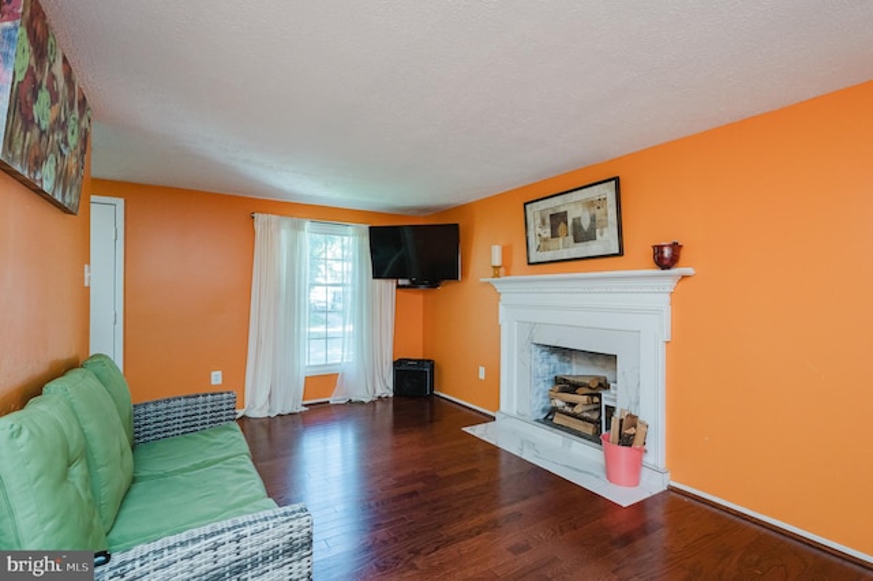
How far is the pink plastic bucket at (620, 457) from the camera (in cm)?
262.9
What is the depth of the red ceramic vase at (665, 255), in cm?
257.9
